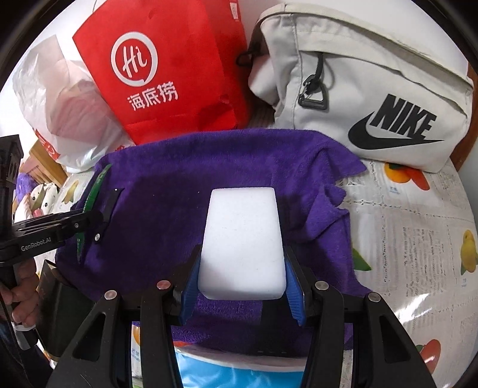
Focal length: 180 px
[request] Would lifting the pale grey Nike bag at (337, 76) straight up in the picture leave it on the right side of the image?
a: yes
b: no
[reply] a
[request] If the camera panned right, would the pale grey Nike bag at (337, 76)'s distance from the centre of the view grow?
a: no
b: yes
[reply] a
